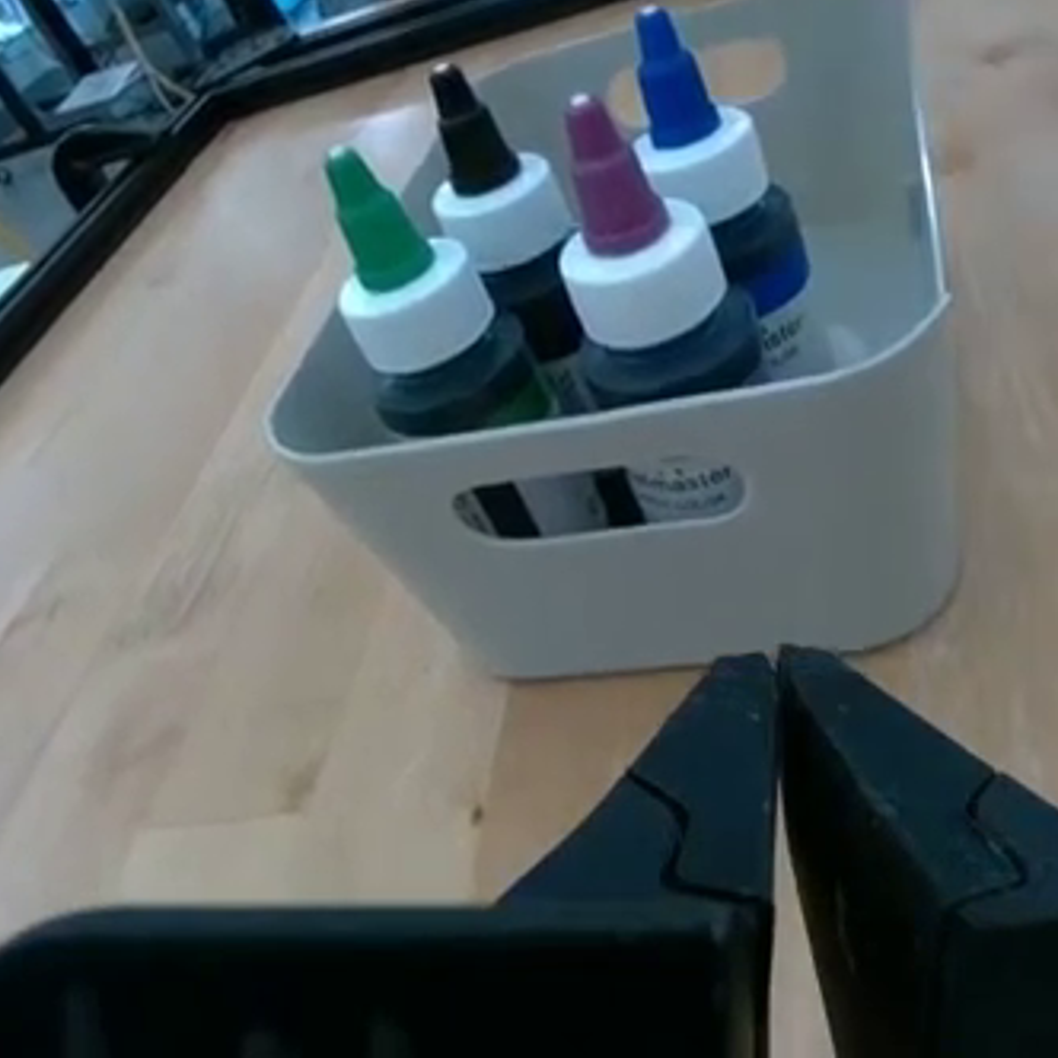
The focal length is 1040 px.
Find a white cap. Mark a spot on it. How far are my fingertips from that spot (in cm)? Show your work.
Where the fingertips would meet: pixel (763, 677), depth ≈ 11.0 cm
White cap: pixel (415, 323), depth ≈ 19.7 cm
Forward = object depth - fingertip depth = 19.7 - 11.0 = 8.7 cm
Right of the fingertips ≈ -5.8 cm
Down from the fingertips ≈ -5.2 cm
Total distance = √(forward² + right² + down²) = √(8.7² + (-5.8)² + (-5.2)²) = 11.7 cm
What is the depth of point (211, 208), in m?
0.58
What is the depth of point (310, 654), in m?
0.28
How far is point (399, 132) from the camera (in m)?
0.57
